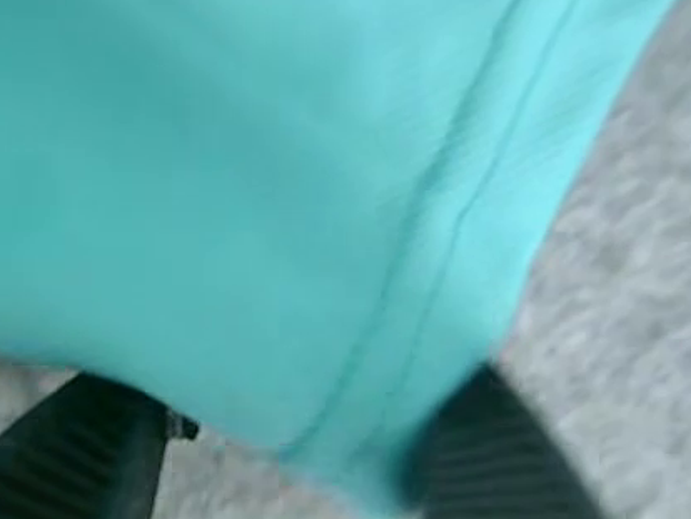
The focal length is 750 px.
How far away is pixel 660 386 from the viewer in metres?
0.13

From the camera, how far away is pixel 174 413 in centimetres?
11.4

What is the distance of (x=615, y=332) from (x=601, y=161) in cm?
2.9

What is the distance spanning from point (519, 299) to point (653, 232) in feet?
0.08

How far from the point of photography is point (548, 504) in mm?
88

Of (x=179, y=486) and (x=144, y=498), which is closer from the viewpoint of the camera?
(x=144, y=498)

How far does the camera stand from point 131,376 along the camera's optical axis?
4.36 inches

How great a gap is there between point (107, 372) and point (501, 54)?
75mm

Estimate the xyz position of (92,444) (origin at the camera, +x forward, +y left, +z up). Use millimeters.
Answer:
(96, 32, -24)

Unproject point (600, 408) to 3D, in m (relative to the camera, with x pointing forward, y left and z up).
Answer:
(0.132, -0.042, -0.025)

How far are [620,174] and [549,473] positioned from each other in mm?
52

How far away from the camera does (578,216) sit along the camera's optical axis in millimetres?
123

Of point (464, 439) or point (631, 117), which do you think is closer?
point (464, 439)

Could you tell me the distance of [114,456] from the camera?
0.10 meters

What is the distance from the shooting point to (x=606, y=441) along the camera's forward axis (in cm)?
13.3

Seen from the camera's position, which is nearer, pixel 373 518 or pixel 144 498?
pixel 144 498

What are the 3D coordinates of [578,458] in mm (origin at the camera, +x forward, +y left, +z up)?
(133, -39, -33)

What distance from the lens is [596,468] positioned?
0.13 metres

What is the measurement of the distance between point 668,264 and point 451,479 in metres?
0.06

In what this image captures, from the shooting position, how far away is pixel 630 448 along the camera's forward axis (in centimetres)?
13.4

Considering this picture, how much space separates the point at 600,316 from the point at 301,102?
61mm
